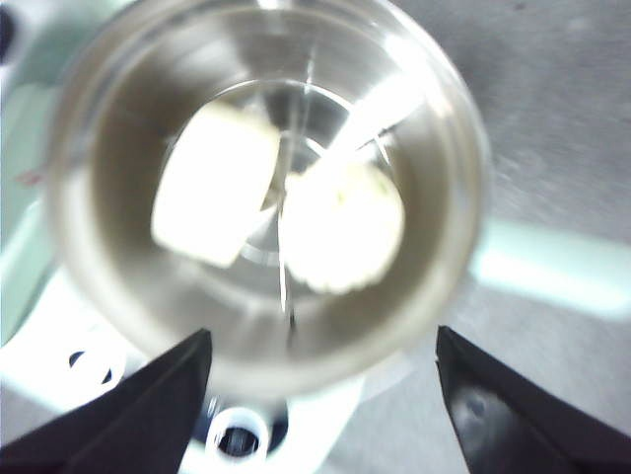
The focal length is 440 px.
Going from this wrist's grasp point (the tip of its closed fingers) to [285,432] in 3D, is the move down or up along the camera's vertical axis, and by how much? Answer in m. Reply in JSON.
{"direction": "down", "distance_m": 0.082}

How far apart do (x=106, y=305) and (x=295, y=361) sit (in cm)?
7.3

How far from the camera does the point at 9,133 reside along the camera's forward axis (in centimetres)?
17.8

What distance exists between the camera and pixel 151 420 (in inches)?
3.47

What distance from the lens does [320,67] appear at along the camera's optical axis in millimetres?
181

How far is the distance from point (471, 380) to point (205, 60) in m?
0.145

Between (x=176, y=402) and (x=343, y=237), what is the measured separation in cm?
9.3

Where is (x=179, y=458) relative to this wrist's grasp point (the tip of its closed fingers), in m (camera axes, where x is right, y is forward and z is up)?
(-0.034, -0.021, -0.021)

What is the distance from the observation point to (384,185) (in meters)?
0.183

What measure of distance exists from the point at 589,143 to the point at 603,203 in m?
0.042

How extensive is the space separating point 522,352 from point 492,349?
21 millimetres

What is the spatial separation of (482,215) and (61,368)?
0.764ft

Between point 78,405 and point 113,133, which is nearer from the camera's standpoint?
point 113,133

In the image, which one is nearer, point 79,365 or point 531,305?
point 79,365

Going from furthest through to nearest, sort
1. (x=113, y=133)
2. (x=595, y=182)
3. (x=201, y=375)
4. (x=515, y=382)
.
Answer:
(x=595, y=182), (x=113, y=133), (x=201, y=375), (x=515, y=382)

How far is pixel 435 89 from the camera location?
0.148m

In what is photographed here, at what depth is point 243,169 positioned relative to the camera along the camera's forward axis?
6.64 inches

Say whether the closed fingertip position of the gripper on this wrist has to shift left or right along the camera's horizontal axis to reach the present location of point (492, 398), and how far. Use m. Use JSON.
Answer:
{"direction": "right", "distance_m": 0.032}

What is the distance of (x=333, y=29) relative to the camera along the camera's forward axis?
0.155 meters

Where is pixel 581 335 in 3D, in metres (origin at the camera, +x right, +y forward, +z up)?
(0.180, 0.312, -0.070)

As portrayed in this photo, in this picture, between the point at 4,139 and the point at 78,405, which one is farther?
the point at 78,405

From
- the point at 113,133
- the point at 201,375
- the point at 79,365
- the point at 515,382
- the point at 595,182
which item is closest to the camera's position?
the point at 515,382

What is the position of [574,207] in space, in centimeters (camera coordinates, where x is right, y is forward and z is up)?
(17.0, 30.3, 1.9)

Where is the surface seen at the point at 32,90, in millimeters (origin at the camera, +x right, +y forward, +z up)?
(-114, 174, 57)

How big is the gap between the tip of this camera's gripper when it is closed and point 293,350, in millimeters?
62

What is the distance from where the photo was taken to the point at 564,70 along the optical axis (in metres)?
0.292

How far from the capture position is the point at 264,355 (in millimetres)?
179
